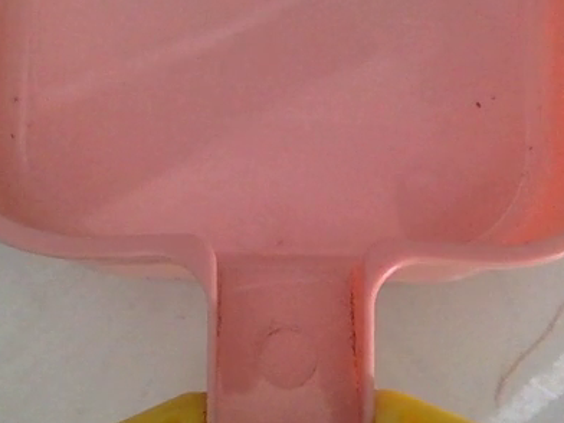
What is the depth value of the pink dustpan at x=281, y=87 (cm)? ~13.9 cm
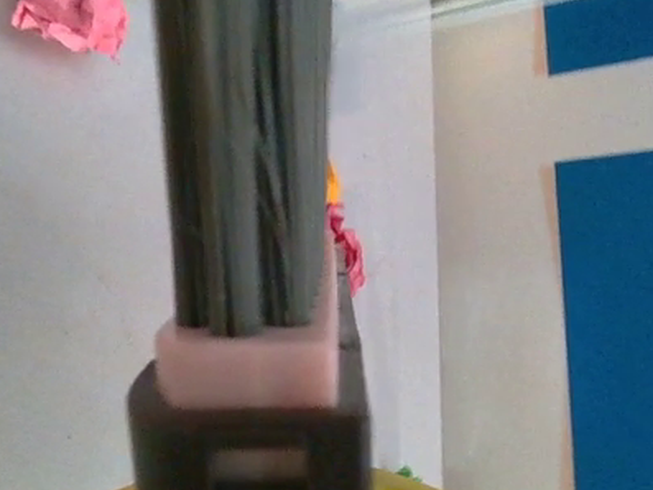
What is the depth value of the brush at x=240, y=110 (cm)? ~5.1 cm
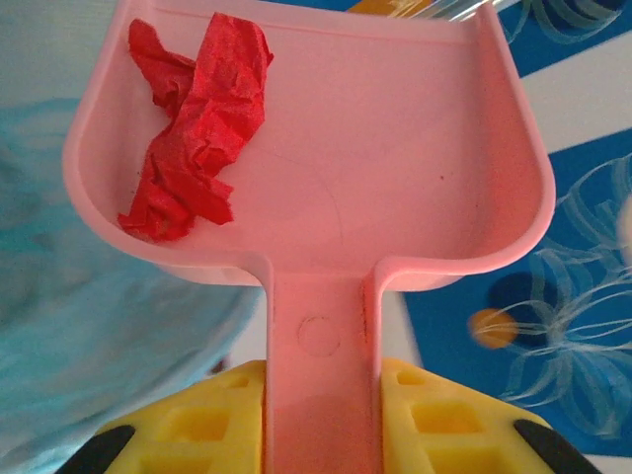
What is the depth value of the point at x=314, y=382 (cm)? ~8.1 cm
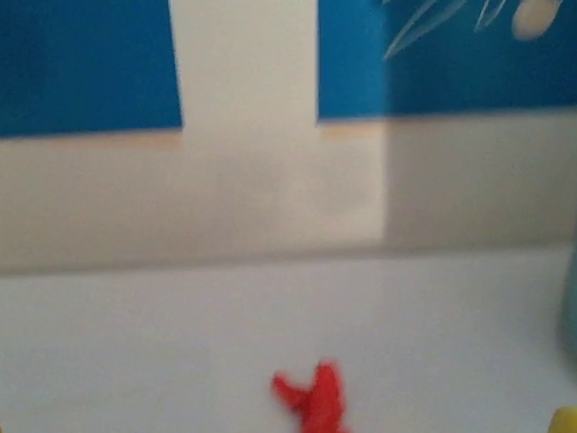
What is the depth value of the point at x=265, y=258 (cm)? ~57.2 cm
